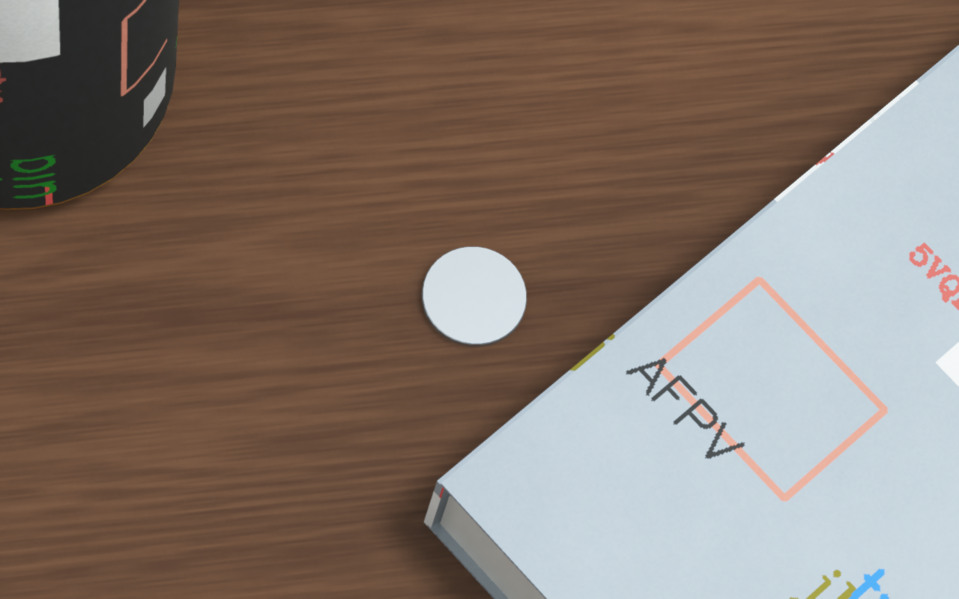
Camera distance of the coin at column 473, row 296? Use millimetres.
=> 640 millimeters
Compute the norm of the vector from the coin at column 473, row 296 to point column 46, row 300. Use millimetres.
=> 87 millimeters
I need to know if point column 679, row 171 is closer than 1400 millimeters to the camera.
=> yes
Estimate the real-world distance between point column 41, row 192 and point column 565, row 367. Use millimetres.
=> 112 millimeters
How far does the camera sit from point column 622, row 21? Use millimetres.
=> 669 millimeters
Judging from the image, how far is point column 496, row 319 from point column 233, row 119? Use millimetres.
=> 70 millimeters
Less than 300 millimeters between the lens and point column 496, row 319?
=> no
